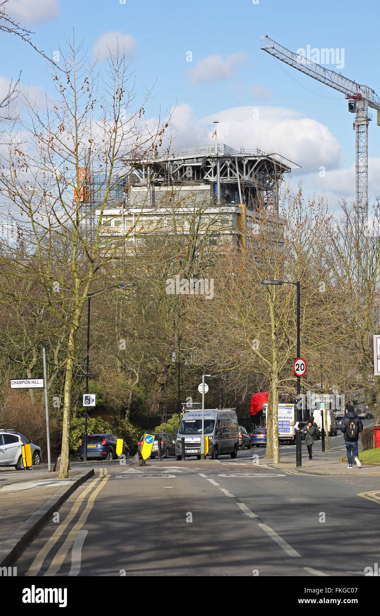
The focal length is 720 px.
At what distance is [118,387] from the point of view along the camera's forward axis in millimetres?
49500

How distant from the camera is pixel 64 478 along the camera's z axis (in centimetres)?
1777

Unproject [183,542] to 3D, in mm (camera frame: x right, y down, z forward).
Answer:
(-84, 2973, 9102)

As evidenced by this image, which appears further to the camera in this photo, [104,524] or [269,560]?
[104,524]

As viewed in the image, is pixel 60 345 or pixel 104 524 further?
pixel 60 345

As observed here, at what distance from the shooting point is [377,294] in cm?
3744

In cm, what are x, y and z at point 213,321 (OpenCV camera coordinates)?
(118, 67, 3528)

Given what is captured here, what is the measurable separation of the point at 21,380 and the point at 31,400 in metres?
19.8

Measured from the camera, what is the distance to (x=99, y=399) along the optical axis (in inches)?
1932

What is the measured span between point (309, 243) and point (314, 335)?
4481 mm

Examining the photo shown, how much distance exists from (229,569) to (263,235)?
90.5 ft

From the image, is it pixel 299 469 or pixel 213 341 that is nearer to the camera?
pixel 299 469

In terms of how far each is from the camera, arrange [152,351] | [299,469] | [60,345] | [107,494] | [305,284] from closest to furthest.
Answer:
[107,494], [299,469], [305,284], [60,345], [152,351]

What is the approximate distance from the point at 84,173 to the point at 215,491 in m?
8.66

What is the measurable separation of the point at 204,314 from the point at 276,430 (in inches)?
256

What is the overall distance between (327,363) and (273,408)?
326cm

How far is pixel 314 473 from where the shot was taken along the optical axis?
22.7 meters

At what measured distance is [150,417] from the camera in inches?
2121

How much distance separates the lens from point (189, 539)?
930cm

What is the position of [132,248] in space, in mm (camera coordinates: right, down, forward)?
(-2997, -3125, 37594)

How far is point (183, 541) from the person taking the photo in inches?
360

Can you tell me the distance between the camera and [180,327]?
49.8 m

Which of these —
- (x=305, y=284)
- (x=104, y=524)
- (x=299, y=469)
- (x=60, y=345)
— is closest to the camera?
(x=104, y=524)
